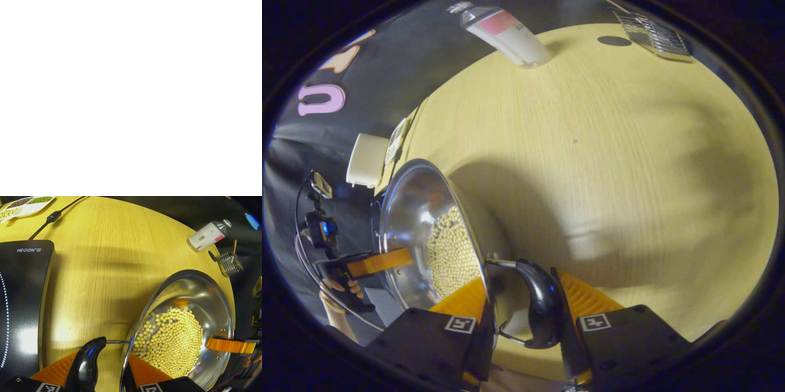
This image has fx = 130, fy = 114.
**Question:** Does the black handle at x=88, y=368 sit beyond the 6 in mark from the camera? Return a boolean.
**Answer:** False

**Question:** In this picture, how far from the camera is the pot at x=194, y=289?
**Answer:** Approximately 7.7 in

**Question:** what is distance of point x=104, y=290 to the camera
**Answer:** Approximately 6.8 in

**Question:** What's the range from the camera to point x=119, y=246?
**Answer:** Approximately 8.2 in

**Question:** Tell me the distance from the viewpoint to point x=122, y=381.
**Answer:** Approximately 3.5 in

